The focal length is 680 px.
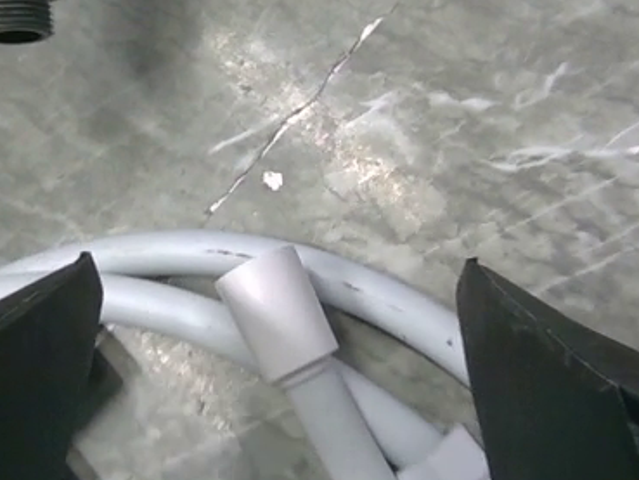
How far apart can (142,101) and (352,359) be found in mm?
108

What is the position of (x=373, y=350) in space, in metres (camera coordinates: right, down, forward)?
(0.015, 0.032, 0.199)

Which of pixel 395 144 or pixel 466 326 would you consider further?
pixel 395 144

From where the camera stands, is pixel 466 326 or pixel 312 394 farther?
pixel 312 394

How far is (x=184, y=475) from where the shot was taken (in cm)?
20.4

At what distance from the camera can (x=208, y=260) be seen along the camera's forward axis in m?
0.202

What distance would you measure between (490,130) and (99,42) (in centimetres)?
13.5

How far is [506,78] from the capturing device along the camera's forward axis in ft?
0.663

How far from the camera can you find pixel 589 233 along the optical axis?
0.630 feet

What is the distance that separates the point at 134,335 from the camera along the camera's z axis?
0.696 ft

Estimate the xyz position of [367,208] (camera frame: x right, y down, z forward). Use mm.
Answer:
(14, -9, 205)

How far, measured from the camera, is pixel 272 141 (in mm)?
213

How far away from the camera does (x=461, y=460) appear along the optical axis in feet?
0.592

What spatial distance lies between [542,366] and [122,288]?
0.137 m

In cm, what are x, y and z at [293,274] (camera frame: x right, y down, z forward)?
(-0.7, 0.9, 17.8)

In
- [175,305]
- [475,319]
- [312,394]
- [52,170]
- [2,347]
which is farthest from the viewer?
[52,170]

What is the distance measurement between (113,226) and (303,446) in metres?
0.091

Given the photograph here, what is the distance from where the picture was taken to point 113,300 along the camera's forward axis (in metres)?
0.200

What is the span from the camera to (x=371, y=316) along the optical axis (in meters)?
0.195

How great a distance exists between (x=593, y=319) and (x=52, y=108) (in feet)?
0.603

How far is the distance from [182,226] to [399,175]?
0.069 meters

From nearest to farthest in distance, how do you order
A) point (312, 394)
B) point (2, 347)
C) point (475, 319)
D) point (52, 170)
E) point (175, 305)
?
point (2, 347), point (475, 319), point (312, 394), point (175, 305), point (52, 170)

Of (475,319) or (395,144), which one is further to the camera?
(395,144)
